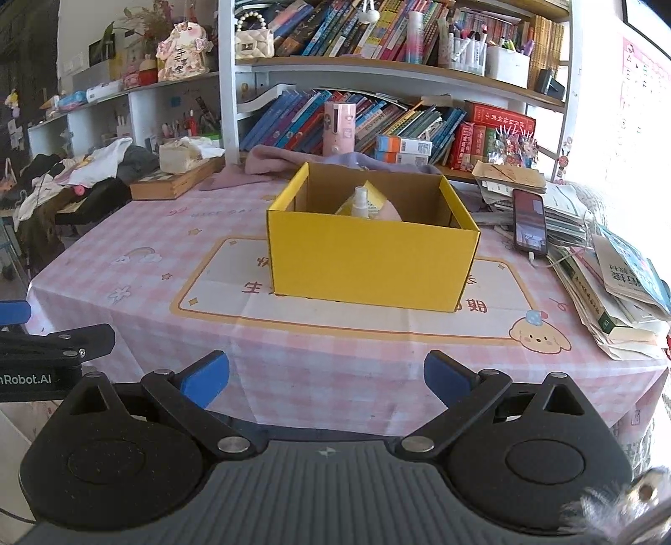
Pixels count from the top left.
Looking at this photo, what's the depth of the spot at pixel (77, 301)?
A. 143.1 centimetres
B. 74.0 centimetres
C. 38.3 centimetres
C.
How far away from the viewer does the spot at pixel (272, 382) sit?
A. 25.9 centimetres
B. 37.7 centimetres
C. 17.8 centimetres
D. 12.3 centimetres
B.
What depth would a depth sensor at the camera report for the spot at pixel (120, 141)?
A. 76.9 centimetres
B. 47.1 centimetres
A.
